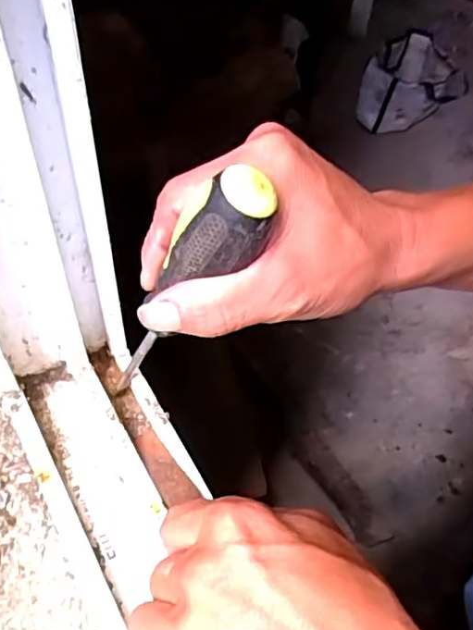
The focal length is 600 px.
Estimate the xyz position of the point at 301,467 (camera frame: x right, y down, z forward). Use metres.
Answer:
(0.146, 0.349, 1.334)

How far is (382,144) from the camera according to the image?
2.32 metres

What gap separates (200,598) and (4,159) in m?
0.20

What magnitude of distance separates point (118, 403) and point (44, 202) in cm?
14.0

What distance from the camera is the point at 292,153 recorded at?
262mm

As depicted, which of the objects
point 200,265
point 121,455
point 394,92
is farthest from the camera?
point 394,92

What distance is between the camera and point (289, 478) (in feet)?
4.34

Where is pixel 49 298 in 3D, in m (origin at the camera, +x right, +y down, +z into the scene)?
(-0.106, -0.008, 0.346)

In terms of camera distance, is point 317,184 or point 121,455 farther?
point 121,455

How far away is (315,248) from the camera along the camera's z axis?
26.7 centimetres

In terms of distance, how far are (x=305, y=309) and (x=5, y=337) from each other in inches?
7.33

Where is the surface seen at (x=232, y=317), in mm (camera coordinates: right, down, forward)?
(-2, 2, 257)

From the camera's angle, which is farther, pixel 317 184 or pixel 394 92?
pixel 394 92

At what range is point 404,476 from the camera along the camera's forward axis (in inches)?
55.14

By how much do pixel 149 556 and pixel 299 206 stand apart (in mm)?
192

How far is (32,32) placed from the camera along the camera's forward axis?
243mm

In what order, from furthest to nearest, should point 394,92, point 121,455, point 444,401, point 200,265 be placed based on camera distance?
point 394,92, point 444,401, point 121,455, point 200,265

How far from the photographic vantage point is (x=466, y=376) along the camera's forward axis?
1.60 m

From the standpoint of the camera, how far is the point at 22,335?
0.36 m

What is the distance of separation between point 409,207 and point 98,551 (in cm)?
24.5

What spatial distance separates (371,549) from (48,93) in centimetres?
121.2

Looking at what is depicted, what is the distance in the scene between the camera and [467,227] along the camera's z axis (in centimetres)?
30.4
